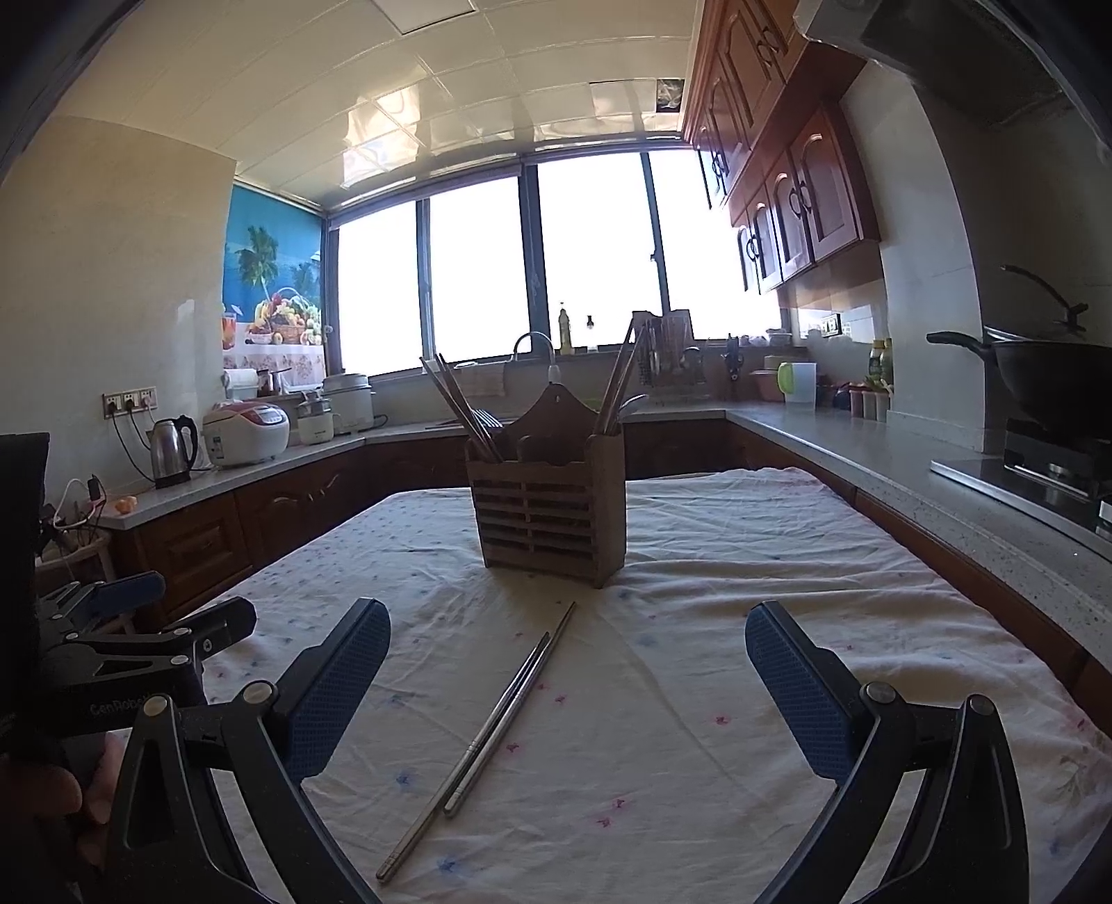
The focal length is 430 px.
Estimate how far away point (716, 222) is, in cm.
177.9
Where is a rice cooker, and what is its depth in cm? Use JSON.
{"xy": [241, 431], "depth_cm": 109.6}
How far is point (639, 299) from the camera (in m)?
2.02
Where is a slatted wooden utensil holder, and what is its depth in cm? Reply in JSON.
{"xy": [550, 513], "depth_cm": 38.9}
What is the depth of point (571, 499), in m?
0.37
